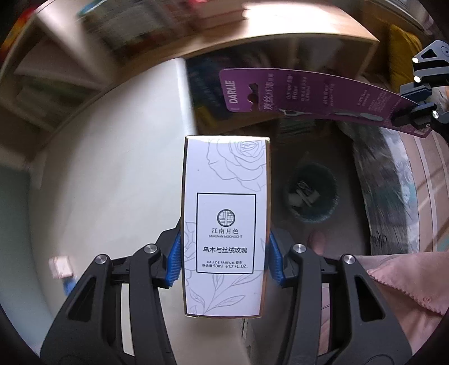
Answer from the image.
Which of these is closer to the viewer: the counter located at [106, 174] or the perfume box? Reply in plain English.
The perfume box, I think.

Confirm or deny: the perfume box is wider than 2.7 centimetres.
yes

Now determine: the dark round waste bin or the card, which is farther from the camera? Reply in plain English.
The dark round waste bin is more distant.

